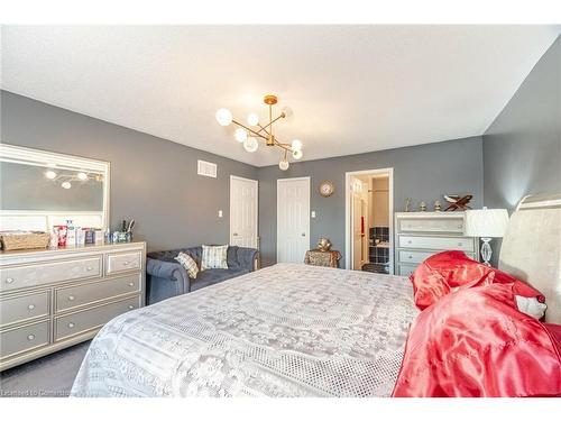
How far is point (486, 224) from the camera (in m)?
2.13
